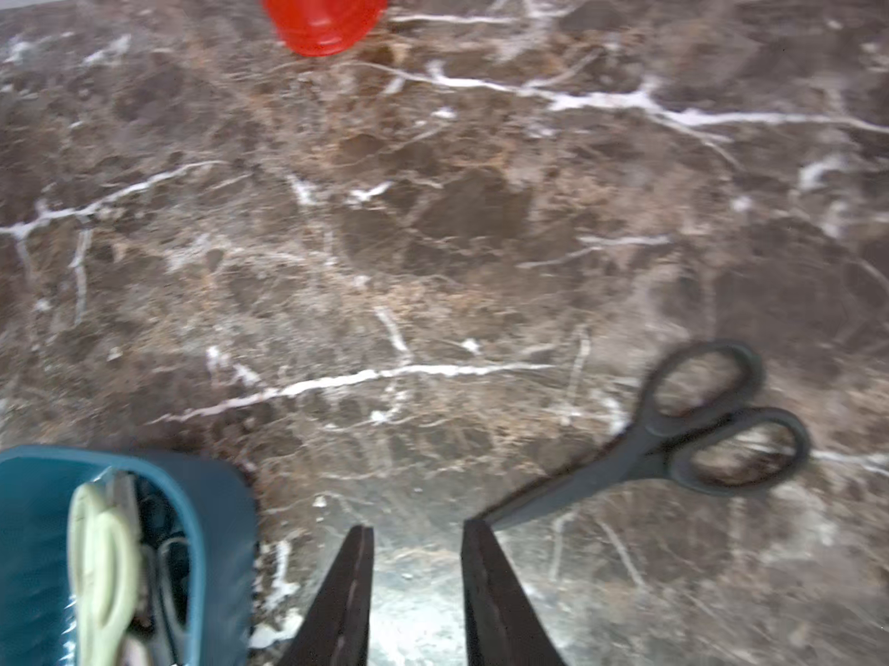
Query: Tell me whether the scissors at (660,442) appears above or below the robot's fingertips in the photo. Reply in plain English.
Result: In the photo, the scissors at (660,442) is above the robot's fingertips.
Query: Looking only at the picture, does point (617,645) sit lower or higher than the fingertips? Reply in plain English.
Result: In the picture, point (617,645) appears lower than the fingertips.
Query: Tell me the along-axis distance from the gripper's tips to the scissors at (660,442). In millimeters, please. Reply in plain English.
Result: Along where the gripper points, the separation between its tips and the scissors at (660,442) is 91 mm.
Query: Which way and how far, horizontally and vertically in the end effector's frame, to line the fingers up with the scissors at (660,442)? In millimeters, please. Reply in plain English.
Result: In the gripper frame, pointing the fingers straight at the scissors at (660,442) calls for a shift of 131 mm to the right and 48 mm down.
